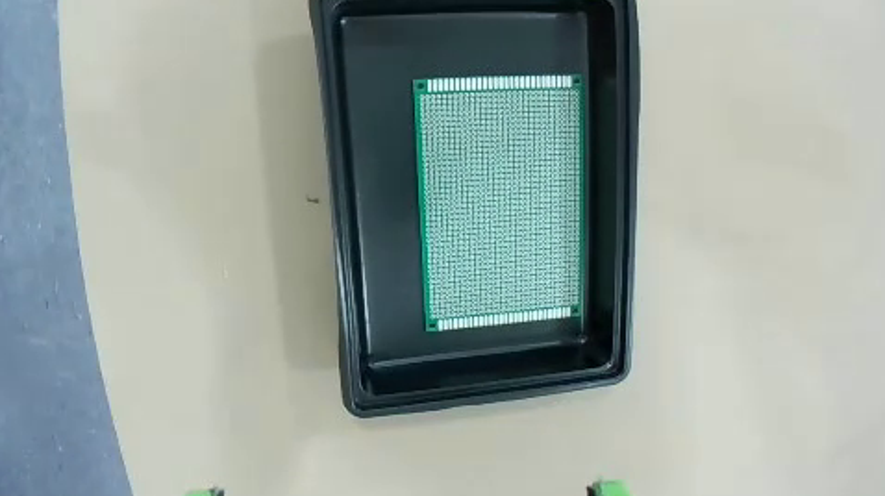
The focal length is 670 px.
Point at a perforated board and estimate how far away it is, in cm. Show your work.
Pixel: (498, 204)
Edge pixels: (497, 77), (509, 324)
Size in pixels = sqrt((509 - 497)**2 + (324 - 77)**2) = 247 px
Real size ~ 11.9 cm
Distance = focal length * real size / size in pixels = 670 * 11.9 / 247 = 32.3 cm
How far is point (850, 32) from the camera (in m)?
0.304
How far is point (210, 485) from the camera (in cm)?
33.7
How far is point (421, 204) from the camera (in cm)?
30.1
